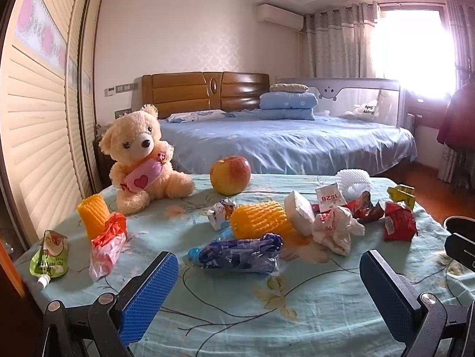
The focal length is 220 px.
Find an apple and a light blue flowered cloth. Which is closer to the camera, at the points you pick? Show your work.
Apple: at (230, 176), depth: about 46.3 cm
Light blue flowered cloth: at (278, 329), depth: about 19.0 cm
Depths: 19.0 < 46.3
Answer: light blue flowered cloth
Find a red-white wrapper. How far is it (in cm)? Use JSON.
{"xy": [106, 247], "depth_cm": 24.6}
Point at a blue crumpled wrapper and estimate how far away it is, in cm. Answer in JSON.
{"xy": [239, 258], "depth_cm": 24.7}
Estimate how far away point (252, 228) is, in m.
0.292
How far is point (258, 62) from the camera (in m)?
2.831
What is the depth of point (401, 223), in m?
0.311
